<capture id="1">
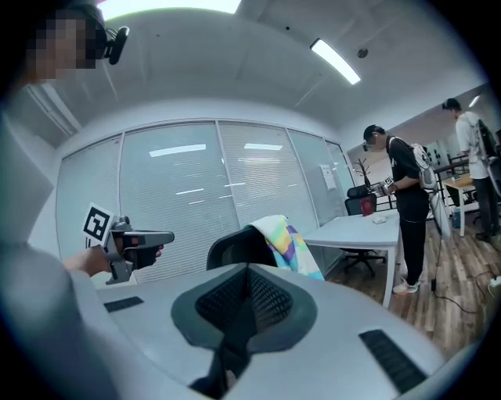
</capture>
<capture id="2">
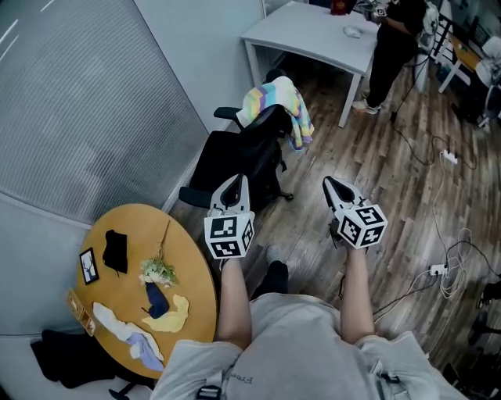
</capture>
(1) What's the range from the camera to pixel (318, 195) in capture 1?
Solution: 162.5 cm
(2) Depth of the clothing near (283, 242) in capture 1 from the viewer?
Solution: 26.7 cm
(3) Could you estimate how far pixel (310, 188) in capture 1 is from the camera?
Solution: 157.1 cm
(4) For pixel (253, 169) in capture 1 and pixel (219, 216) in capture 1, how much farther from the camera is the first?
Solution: 22.3 cm
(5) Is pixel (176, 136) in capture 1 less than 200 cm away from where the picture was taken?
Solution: Yes
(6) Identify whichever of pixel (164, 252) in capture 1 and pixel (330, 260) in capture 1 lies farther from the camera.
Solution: Pixel (330, 260) in capture 1
